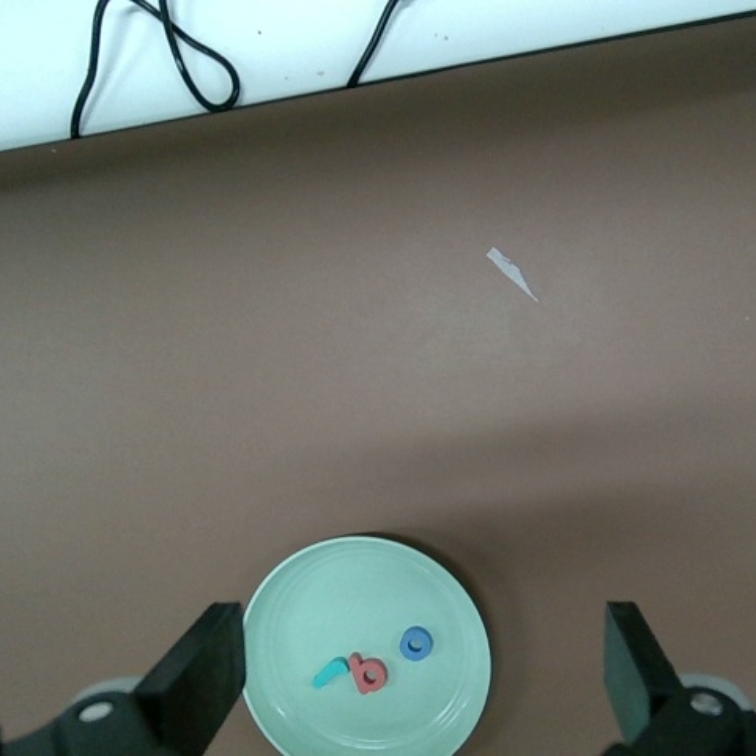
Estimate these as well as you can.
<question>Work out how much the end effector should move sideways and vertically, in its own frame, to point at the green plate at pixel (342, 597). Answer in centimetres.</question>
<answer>The gripper should go 8.8 cm to the left and 13.6 cm down.</answer>
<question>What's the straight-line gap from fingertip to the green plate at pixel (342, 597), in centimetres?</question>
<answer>35.2 cm away.</answer>
